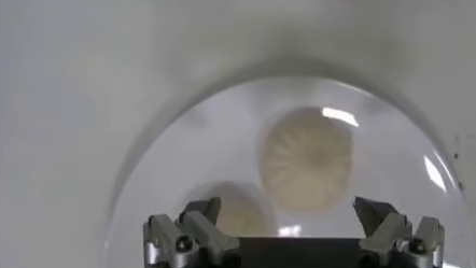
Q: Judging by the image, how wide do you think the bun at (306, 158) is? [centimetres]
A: Somewhere near 7.8 centimetres.
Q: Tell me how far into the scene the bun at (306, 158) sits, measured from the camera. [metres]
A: About 0.299 metres from the camera.
